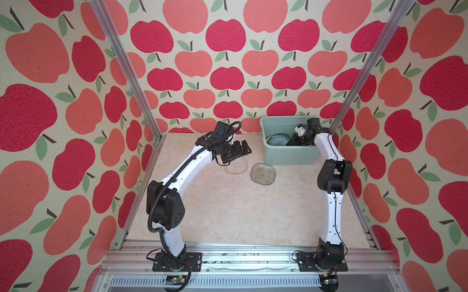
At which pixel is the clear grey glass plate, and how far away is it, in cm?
(262, 173), 104.7 cm
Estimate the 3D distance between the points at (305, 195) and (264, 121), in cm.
48.0
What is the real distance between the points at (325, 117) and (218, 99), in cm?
70.2
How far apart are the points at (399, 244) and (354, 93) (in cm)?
75.2
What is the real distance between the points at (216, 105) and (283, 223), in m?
0.761
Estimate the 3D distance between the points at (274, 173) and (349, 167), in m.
0.429
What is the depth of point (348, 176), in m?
0.664
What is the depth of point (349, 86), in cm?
99.2
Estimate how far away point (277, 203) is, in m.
0.930
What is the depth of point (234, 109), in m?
1.119
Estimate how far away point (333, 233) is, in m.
0.666
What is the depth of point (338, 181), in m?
0.674
